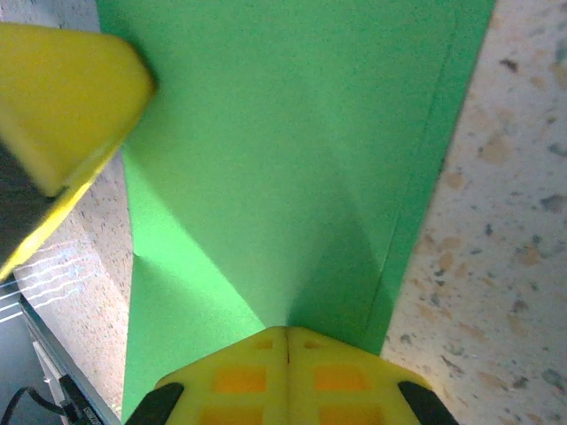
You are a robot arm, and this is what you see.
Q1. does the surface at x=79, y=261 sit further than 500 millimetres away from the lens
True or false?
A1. False.

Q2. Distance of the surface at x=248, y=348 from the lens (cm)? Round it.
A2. Around 8 centimetres.

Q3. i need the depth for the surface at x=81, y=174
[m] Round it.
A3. Around 0.07 metres.

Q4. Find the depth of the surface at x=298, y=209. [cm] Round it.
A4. Around 8 centimetres.

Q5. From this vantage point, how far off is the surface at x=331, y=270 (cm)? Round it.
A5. Around 7 centimetres.

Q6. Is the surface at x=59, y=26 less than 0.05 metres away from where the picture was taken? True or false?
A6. False.

